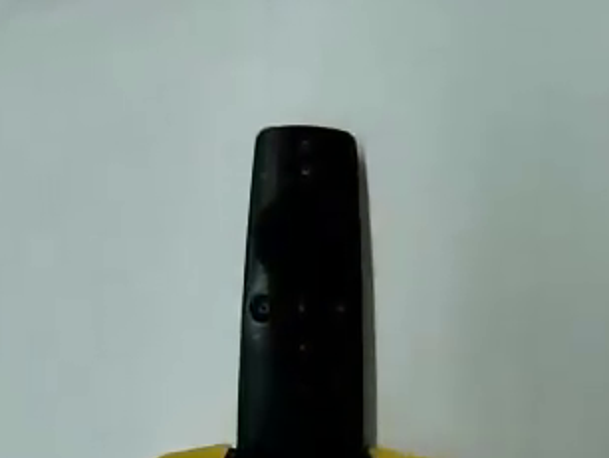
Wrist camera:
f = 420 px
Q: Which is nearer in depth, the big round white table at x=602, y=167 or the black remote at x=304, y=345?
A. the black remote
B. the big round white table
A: A
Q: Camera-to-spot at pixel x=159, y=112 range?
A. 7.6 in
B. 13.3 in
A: A
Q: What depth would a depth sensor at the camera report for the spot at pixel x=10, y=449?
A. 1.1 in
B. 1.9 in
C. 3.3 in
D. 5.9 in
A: D
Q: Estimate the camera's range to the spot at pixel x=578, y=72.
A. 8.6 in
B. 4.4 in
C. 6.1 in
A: C
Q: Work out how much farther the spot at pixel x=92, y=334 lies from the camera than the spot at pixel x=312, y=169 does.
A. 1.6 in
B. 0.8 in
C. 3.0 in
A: B
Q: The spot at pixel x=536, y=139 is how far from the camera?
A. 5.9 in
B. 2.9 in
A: A
